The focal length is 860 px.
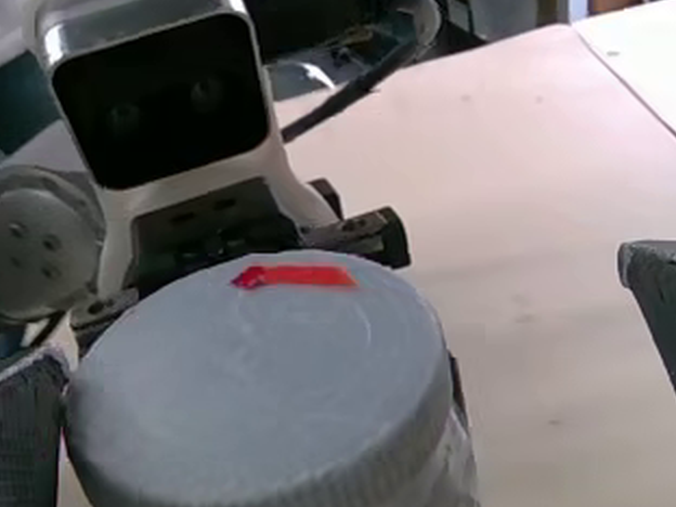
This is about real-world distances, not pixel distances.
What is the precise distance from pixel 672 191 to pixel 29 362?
45.0 cm

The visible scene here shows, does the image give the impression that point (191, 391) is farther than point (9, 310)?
No

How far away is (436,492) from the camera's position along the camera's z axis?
87mm

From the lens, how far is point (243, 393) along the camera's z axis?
0.326ft

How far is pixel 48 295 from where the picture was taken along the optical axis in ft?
0.95

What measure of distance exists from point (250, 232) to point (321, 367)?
0.333 feet

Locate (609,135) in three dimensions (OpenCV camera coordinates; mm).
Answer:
(168, -73, 549)

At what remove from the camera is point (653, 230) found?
1.489 ft

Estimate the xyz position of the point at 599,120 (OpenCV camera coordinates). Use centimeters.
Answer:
(16.7, -8.5, 56.8)

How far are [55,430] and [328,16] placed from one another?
13.3cm

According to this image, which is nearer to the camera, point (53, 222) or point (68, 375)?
point (68, 375)

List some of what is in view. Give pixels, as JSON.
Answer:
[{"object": "lid", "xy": [263, 397]}]

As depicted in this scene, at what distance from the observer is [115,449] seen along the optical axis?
0.286ft

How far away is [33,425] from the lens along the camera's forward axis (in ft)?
0.29

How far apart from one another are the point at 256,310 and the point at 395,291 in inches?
0.70

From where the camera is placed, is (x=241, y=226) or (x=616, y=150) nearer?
(x=241, y=226)

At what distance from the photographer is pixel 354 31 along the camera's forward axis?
208mm

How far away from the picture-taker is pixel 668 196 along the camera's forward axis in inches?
19.01
